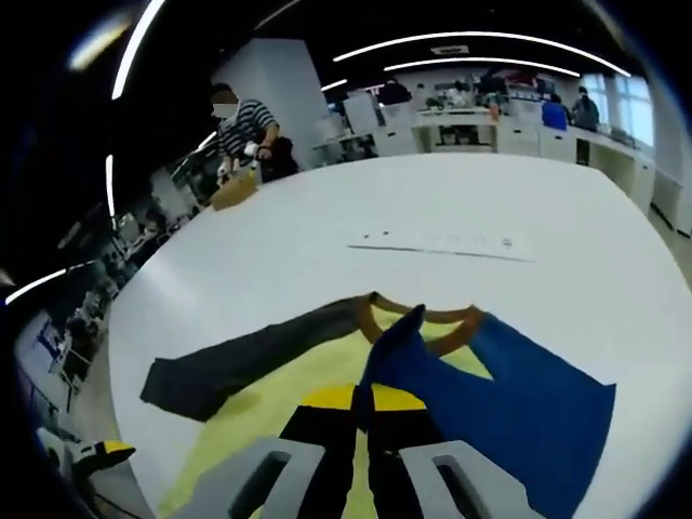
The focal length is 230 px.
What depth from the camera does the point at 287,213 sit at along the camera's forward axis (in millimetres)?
619

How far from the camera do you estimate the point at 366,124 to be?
193.9 centimetres

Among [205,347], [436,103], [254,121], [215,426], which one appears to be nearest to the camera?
[215,426]

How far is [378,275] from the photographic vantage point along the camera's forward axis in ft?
1.025

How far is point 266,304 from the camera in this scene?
13.16 inches

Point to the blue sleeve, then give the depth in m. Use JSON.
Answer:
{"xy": [508, 400], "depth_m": 0.139}

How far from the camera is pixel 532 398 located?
0.130 meters

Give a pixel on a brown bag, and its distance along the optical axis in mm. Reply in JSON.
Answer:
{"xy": [233, 193], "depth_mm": 974}

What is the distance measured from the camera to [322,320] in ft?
0.898

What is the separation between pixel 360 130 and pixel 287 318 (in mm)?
2324

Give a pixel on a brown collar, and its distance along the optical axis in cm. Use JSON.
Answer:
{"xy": [434, 319], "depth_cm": 23.2}

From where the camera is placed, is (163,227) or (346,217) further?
(163,227)

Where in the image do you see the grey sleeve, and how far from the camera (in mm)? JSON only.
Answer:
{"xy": [249, 362], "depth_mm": 249}

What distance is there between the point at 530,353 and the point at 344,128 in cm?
272.2

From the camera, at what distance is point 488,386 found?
0.157 m

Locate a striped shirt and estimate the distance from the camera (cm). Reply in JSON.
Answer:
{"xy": [242, 124], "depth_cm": 108.0}

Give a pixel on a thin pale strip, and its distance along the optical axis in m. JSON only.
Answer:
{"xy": [443, 243], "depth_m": 0.323}

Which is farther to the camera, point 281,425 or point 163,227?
point 163,227

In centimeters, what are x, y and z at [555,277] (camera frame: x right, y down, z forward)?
(25.1, -0.2, 21.3)

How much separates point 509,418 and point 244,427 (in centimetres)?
24.8

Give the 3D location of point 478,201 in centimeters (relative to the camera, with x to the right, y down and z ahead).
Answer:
(23.6, -15.2, 39.0)

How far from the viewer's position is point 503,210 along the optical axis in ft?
1.143

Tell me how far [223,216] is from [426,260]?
97.9cm
